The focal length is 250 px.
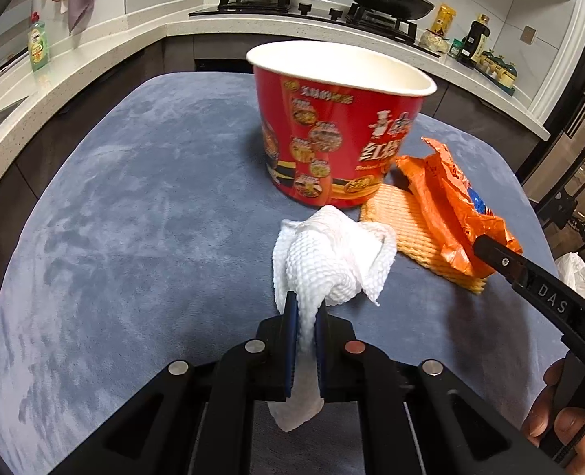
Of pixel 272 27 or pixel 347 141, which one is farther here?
pixel 272 27

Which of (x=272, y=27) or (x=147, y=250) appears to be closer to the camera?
(x=147, y=250)

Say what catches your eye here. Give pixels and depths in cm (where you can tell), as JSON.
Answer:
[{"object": "white plastic bag", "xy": [577, 274]}, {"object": "white foam net", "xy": [337, 253]}, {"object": "empty red instant-noodle bowl", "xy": [337, 131], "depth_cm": 13.1}]

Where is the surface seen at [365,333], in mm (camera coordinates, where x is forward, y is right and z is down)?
(150, 47, 62)

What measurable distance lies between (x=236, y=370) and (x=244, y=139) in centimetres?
22.3

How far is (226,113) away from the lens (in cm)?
26.3

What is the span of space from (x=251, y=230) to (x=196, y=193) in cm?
5.9

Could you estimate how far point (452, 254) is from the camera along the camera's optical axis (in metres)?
0.164

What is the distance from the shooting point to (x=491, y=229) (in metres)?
0.148

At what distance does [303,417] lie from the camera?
10.4 centimetres

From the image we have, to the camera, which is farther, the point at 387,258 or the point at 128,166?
the point at 128,166

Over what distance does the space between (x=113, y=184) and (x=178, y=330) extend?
15.2cm

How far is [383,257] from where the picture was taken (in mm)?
154

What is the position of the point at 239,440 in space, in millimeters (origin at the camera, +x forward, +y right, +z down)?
(41, -12, 45)

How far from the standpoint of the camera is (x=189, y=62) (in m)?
0.530

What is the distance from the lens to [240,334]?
0.462 ft

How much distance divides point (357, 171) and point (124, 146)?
0.240 metres

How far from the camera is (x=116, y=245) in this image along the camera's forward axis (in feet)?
0.517
